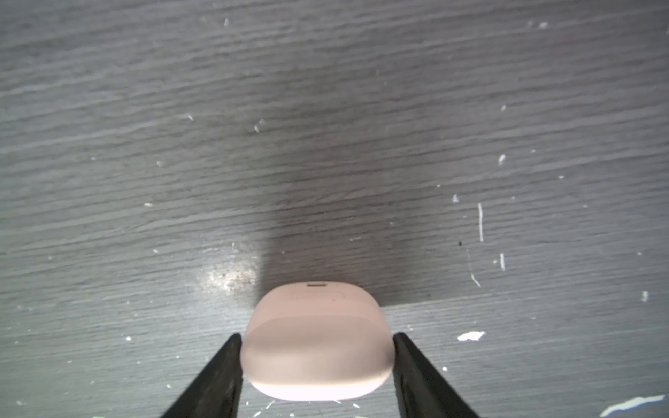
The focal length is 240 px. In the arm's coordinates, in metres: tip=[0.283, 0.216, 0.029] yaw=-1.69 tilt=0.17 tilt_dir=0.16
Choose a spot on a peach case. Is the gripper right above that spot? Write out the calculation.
Peach case: pixel (318, 343)
Spot straight below the gripper: (318, 344)
Offset right in the picture ≈ 0.000 m
Offset up in the picture ≈ 0.009 m
Picture right, in the arm's axes = (cos(yaw), sin(yaw)) = (cos(-1.69), sin(-1.69)) = (-0.119, -0.993)
Picture up, in the arm's axes = (-sin(yaw), cos(yaw)) = (0.993, -0.119)
Move = offset right · picture right + offset up · picture up = 0.000 · (-0.119, -0.993) + 0.009 · (0.993, -0.119) = (0.009, -0.001) m
Target = tip + move = (0.283, 0.216) + (0.009, -0.001) = (0.292, 0.215) m
Distance to move = √(0.009² + (-0.001)²) = 0.009 m
Lined up (within 0.02 m)? 0.009 < 0.02, so yes
